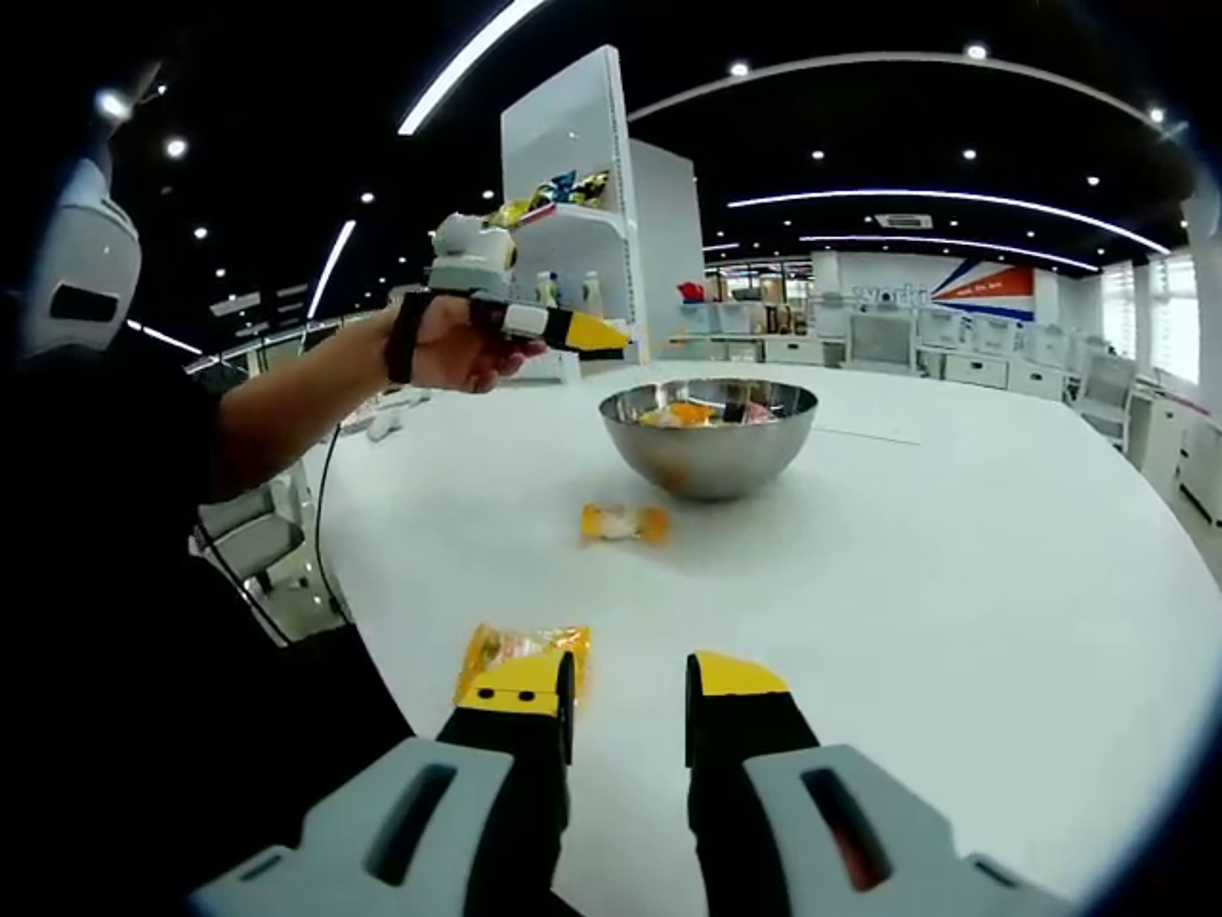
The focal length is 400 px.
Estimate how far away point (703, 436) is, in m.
0.28
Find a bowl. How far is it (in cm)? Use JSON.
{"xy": [728, 459], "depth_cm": 28.8}
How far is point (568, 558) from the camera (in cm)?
29.6
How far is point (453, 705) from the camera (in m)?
0.17
